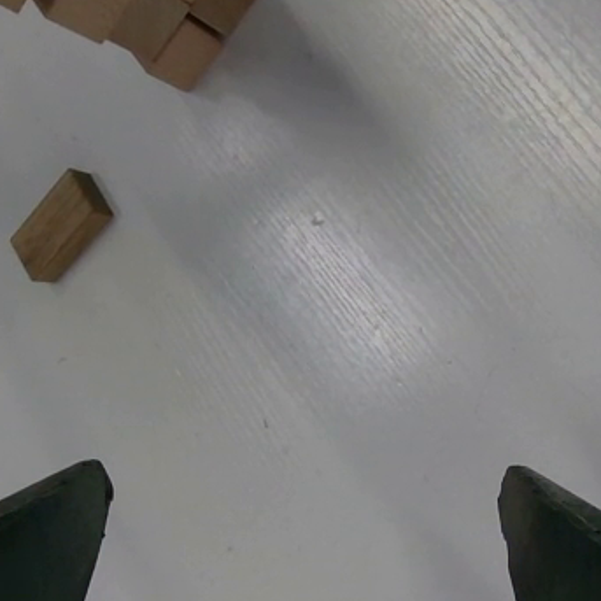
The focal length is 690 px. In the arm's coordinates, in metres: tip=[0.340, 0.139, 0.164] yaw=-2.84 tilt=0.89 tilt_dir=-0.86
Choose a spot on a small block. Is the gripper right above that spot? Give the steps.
Small block: at (72, 214)
Going straight down, the gripper lands at: (481, 412)
Offset right in the image ≈ -0.211 m
Offset up in the image ≈ 0.095 m
Image right, in the arm's axes = (cos(yaw), sin(yaw)) = (cos(-2.84), sin(-2.84)) = (-0.955, -0.297)
Image up, in the arm's axes = (-sin(yaw), cos(yaw)) = (0.297, -0.955)
Move = offset right * image right + offset up * image up = -0.211 * (-0.955, -0.297) + 0.095 * (0.297, -0.955) = (0.230, -0.028) m
Goal = tip + move = (0.340, 0.139) + (0.230, -0.028) = (0.570, 0.111) m
Length of the move = sqrt(0.230^2 + (-0.028)^2) = 0.232 m
Lined up (within 0.02 m)? 0.232 >= 0.02, so no
